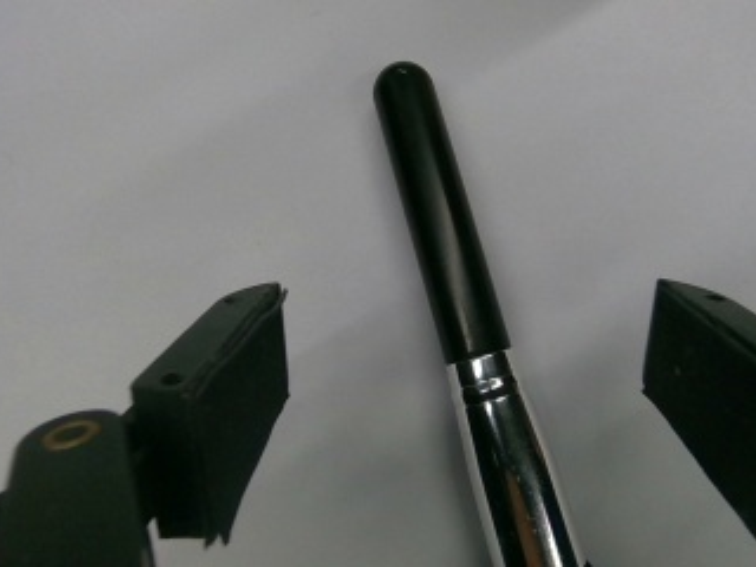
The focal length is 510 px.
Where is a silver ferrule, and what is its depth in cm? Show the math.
Pixel: (523, 511)
Endpoints: (472, 479), (546, 454)
Size in pixels = √((546 − 472)² + (479 − 454)²) = 78 px
Physical size ≈ 1.8 cm
Depth = focal length × physical size / size in pixels = 510 × 1.8 / 78 = 11.8 cm
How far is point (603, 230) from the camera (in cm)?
13.7
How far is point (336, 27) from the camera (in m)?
0.150
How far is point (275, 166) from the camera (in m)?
0.146
